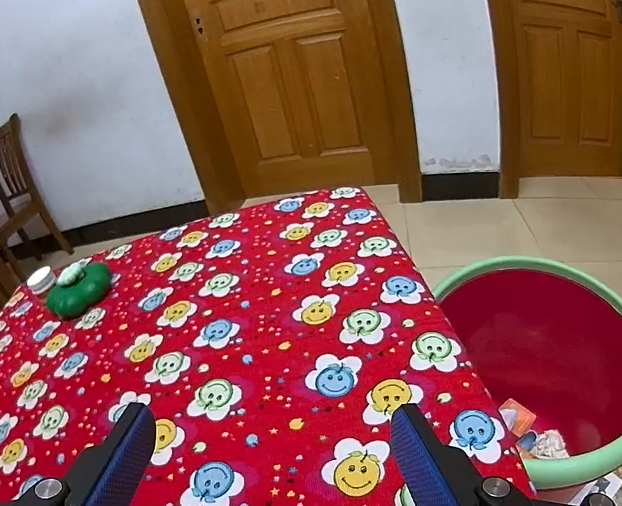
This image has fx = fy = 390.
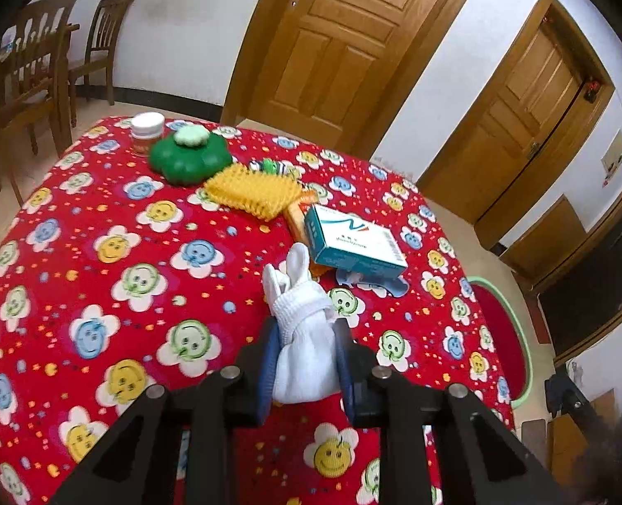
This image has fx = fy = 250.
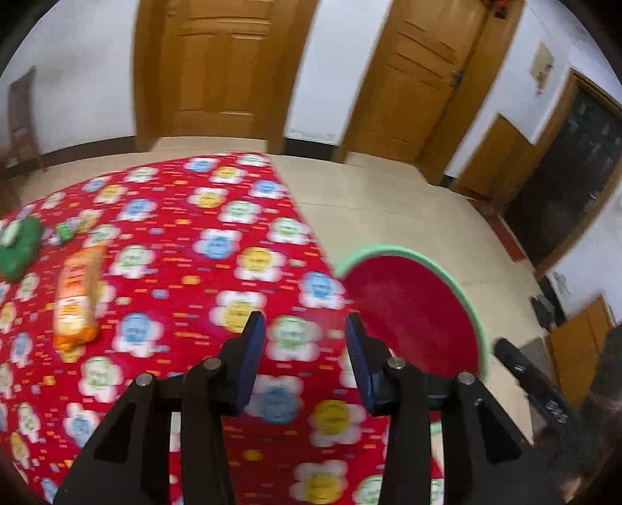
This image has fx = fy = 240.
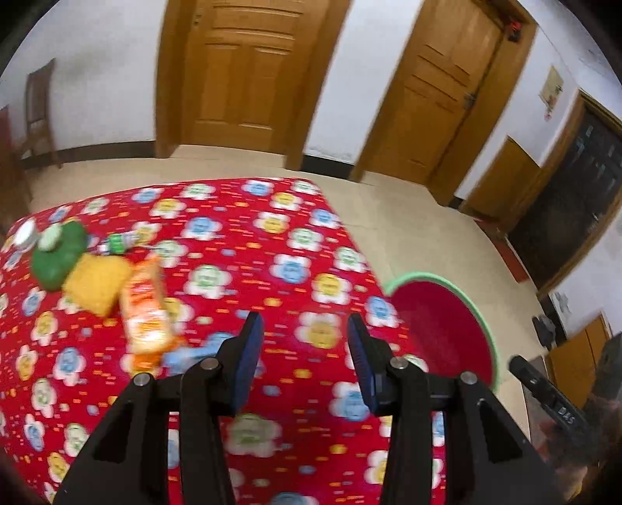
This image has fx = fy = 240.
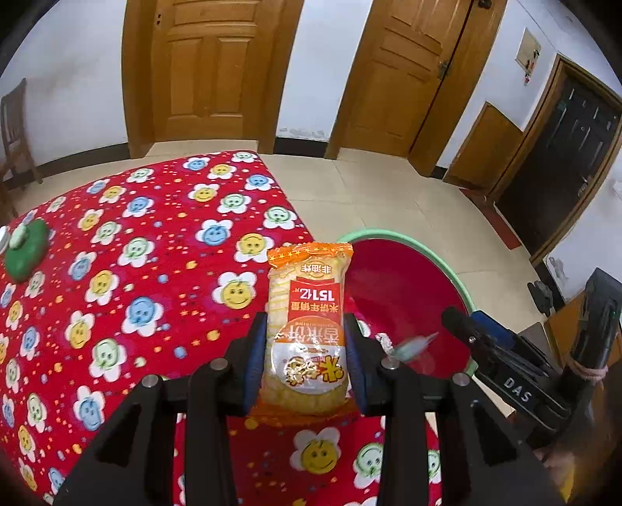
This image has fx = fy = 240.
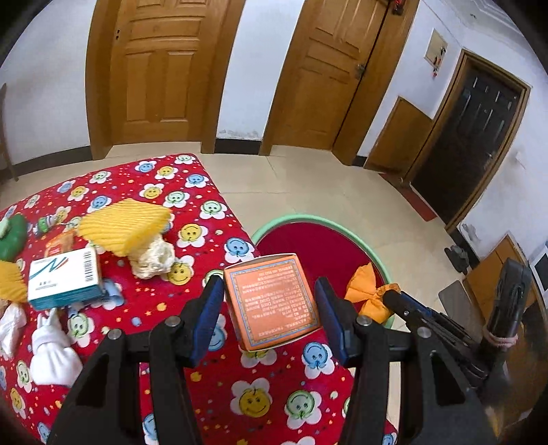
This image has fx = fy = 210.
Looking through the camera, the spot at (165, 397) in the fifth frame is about 61 millimeters away.
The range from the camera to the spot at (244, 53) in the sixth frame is 966 millimeters.
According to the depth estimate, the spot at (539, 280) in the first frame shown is 364 millimeters from the camera.
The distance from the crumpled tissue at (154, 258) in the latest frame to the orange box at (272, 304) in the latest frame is 125 millimeters.
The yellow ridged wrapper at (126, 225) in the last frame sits 152 millimeters from the camera.
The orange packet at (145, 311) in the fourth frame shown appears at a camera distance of 157 millimeters.
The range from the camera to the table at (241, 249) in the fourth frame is 252 millimeters.
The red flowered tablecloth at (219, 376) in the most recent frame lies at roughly 142 millimeters from the camera.
